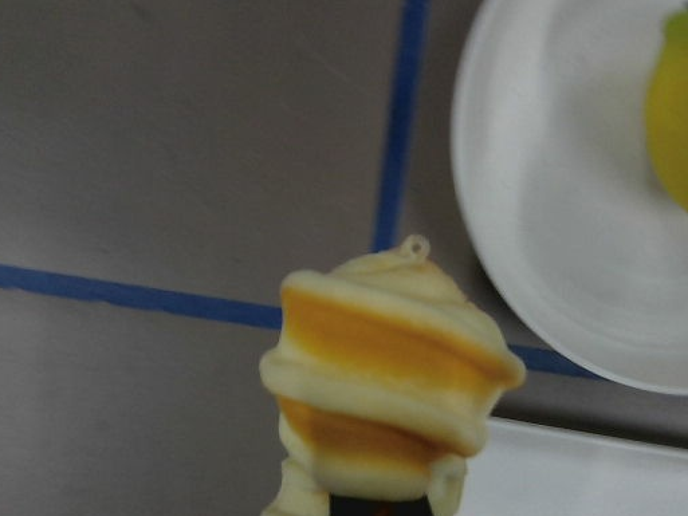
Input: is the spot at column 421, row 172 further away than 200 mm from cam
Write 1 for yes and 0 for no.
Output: 1
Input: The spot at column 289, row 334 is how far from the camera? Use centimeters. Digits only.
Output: 15.4
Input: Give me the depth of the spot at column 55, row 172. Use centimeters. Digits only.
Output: 27.2
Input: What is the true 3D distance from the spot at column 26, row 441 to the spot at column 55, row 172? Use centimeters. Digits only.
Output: 12.7
